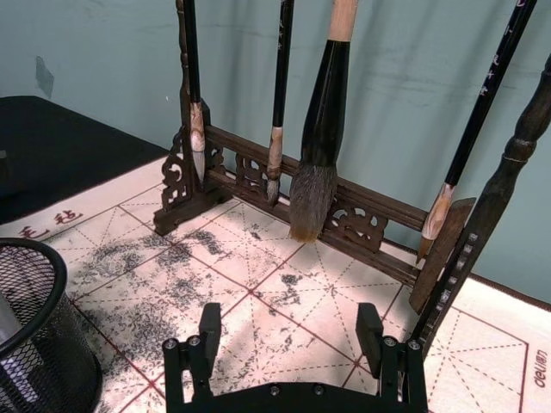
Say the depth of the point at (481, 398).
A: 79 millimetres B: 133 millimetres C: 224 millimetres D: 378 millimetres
C
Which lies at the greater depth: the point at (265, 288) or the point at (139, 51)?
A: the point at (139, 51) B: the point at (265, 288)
A
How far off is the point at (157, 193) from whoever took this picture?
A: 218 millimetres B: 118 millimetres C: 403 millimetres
C
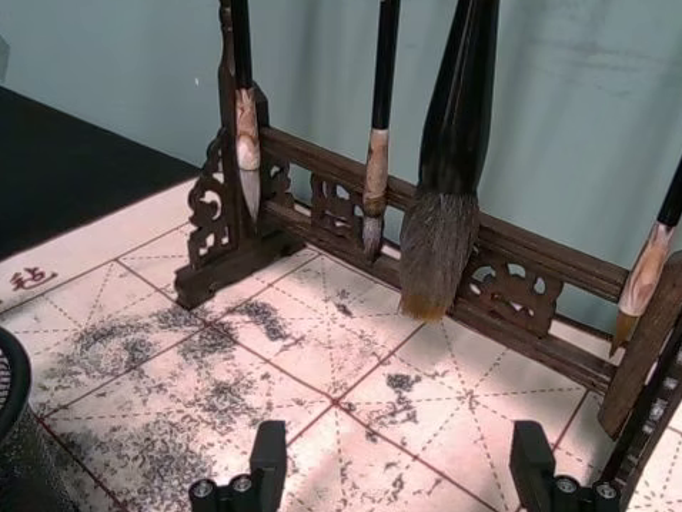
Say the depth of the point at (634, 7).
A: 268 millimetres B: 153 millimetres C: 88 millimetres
A
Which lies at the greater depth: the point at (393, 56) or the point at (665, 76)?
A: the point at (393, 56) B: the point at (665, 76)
B
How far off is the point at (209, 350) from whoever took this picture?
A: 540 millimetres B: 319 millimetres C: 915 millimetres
B
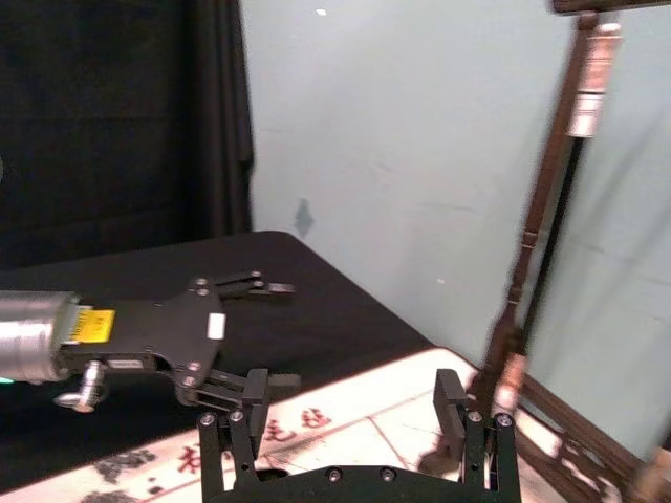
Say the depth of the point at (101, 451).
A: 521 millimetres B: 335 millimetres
B
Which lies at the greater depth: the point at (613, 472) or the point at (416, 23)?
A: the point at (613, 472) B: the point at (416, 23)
B
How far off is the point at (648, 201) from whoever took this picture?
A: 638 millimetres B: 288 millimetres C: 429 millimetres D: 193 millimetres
B
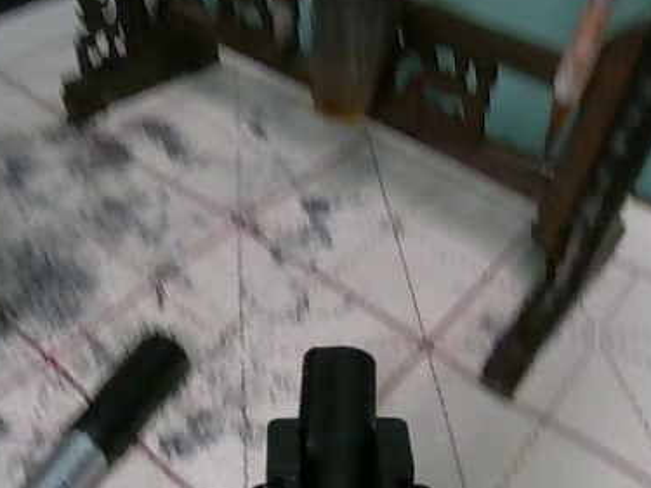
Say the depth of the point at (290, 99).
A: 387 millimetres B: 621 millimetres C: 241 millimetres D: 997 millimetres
A
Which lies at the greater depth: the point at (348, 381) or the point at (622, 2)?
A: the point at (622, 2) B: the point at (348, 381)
A
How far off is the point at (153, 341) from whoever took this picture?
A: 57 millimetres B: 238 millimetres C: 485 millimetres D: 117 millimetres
B
